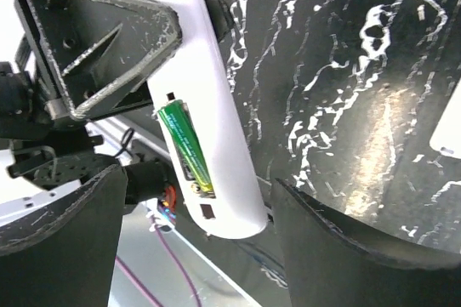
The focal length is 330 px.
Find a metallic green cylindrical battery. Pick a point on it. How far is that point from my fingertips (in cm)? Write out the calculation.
Where the fingertips would meet: at (195, 187), depth ≈ 14.9 cm
Metallic green cylindrical battery: at (184, 145), depth ≈ 14.7 cm
Forward = object depth - fingertip depth = 14.7 - 14.9 = -0.2 cm
Right of the fingertips ≈ -0.5 cm
Down from the fingertips ≈ -1.9 cm
Distance = √(forward² + right² + down²) = √((-0.2)² + (-0.5)² + (-1.9)²) = 2.0 cm
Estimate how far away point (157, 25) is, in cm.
12.8
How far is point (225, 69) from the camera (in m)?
0.42
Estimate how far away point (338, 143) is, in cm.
32.1
